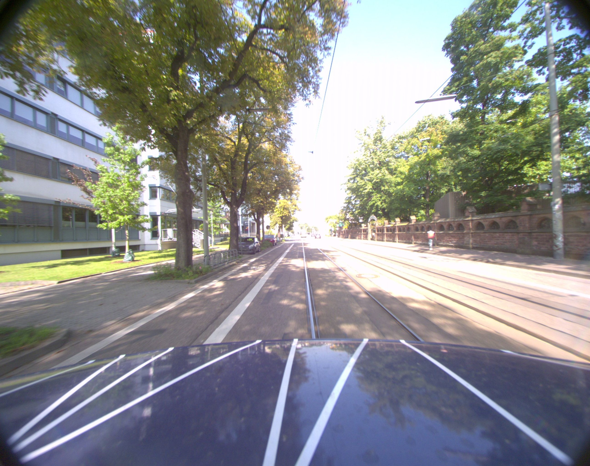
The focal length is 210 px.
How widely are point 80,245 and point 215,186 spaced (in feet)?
39.1

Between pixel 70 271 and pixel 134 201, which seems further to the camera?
pixel 134 201

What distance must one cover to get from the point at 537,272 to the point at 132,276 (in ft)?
52.8

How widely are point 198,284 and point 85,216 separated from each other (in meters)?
16.0

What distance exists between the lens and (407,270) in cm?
845

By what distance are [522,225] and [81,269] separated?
883 inches

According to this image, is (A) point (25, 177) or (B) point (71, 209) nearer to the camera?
(A) point (25, 177)

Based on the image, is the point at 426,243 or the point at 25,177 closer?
the point at 25,177

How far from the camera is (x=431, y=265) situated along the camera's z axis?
9.51 meters

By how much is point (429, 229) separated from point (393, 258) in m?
8.86

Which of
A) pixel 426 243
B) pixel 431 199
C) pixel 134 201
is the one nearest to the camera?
pixel 134 201

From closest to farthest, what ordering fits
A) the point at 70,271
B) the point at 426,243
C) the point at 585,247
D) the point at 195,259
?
the point at 585,247
the point at 70,271
the point at 195,259
the point at 426,243

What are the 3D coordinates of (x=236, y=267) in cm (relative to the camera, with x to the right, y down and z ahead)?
(-322, 176, 1113)

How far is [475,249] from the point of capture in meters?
13.4

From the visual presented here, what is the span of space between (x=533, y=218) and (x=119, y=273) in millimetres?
20005

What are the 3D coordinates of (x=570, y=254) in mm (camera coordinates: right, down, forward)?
(11375, 804, 8602)

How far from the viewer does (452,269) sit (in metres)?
8.36

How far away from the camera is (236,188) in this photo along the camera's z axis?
594 inches

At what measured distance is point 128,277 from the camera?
890 cm

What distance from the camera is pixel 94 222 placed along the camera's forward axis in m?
18.3

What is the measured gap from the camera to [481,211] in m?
16.6

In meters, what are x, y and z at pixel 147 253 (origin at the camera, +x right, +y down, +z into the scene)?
(-13.90, 1.71, 19.42)

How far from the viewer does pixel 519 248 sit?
1049 cm
